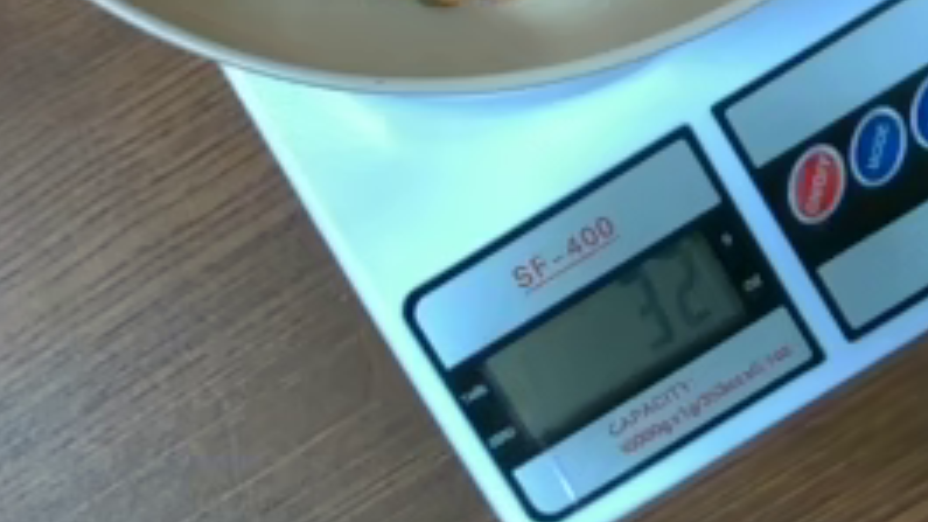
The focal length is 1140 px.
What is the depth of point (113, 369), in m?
0.252
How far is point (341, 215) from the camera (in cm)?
22.8
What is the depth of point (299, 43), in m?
0.163
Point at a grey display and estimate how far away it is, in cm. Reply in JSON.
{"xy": [660, 310], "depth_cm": 22.9}
